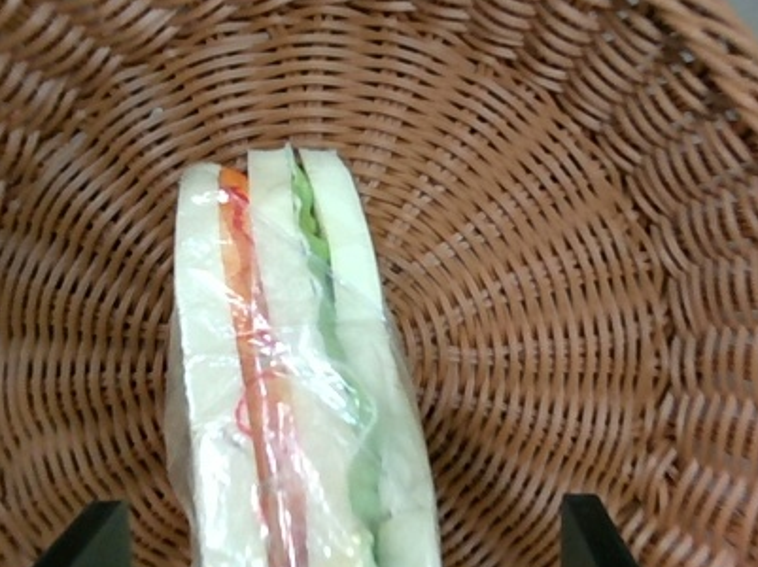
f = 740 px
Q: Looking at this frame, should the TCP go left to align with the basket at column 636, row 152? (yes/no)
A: No
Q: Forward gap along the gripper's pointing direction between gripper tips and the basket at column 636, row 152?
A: 0.075 m
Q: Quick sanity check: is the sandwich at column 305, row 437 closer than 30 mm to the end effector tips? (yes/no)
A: Yes
